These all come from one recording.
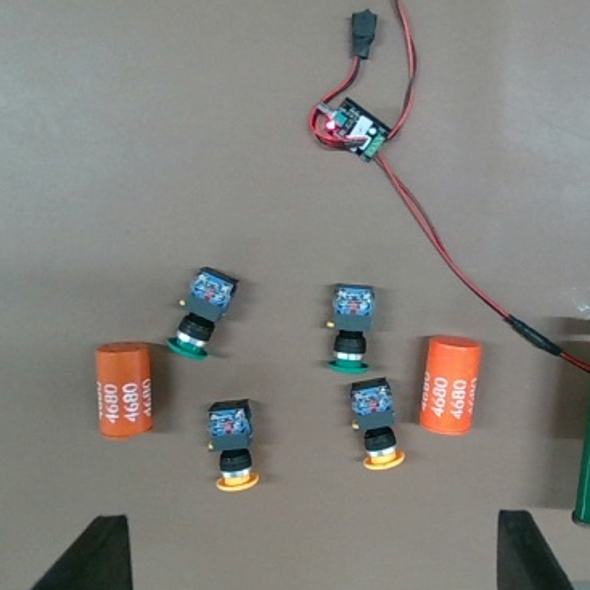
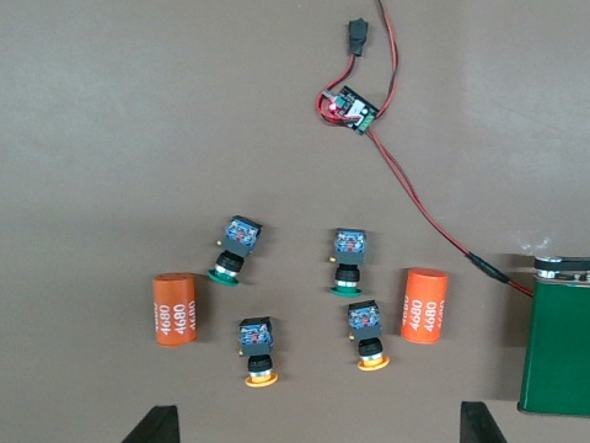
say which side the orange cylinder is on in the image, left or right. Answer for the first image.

right

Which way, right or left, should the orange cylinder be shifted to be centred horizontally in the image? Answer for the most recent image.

left

